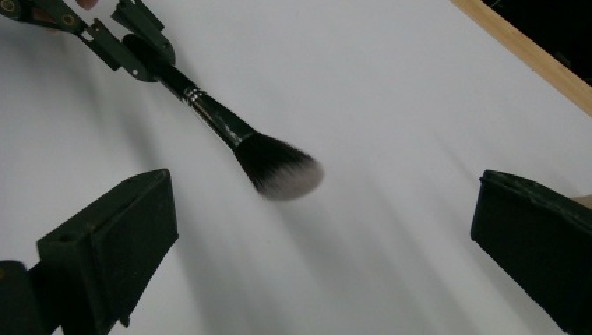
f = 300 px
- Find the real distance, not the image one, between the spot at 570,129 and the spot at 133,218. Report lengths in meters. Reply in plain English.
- The direct distance between the spot at 570,129 and the spot at 133,218 works out to 0.382 meters.
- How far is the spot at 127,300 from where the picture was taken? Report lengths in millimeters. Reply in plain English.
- From the lens, the spot at 127,300 is about 65 millimeters away.
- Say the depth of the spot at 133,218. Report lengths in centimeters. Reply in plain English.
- From the lens, the spot at 133,218 is about 6.7 centimeters away.
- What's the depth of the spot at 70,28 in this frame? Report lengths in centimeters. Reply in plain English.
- The distance between the lens and the spot at 70,28 is 15.4 centimeters.
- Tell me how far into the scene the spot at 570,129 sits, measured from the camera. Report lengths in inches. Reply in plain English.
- Looking through the camera, the spot at 570,129 is about 11.6 inches away.
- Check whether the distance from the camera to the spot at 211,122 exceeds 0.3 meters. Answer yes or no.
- No
